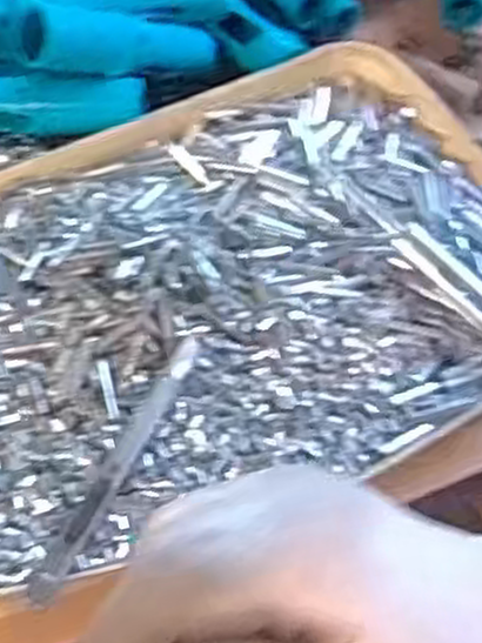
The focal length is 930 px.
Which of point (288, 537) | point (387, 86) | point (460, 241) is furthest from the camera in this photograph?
point (387, 86)

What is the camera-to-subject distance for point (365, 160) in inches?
20.32

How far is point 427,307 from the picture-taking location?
1.506ft

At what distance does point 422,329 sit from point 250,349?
0.273ft

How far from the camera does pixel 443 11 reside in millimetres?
646

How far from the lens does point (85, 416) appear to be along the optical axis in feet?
1.317

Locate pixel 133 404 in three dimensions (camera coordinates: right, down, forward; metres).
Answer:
(-0.048, 0.037, 0.409)

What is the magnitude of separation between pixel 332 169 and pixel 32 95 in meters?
0.166

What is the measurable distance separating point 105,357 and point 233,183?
143 mm

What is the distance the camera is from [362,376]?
0.440 meters

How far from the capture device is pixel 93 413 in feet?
1.320

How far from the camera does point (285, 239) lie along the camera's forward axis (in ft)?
1.578

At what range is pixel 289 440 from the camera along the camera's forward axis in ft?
1.366

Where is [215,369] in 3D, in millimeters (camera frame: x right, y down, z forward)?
(-12, 22, 430)

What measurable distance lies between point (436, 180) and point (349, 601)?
0.313 metres

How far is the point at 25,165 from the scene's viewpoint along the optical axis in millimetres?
508

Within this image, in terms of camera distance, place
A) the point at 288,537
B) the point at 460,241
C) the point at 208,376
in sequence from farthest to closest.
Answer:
the point at 460,241 → the point at 208,376 → the point at 288,537

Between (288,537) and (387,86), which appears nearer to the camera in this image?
(288,537)

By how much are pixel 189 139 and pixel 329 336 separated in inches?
5.89

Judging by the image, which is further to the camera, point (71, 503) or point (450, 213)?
point (450, 213)

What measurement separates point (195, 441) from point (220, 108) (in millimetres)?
206

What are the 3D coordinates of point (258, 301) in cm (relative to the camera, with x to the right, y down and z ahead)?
(0.8, -0.9, 44.8)

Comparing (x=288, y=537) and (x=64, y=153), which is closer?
(x=288, y=537)
